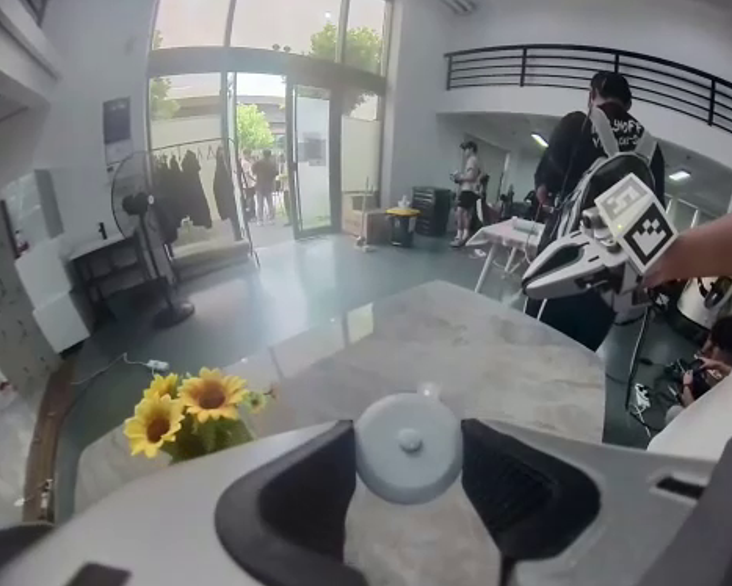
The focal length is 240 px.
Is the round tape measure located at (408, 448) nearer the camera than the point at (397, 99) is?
Yep

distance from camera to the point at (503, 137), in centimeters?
492.5 centimeters

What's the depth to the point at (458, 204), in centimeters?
353.9 centimeters

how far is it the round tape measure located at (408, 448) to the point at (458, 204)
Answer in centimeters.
404.9 centimeters

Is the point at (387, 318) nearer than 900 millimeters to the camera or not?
Yep

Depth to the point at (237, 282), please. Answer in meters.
2.558 meters

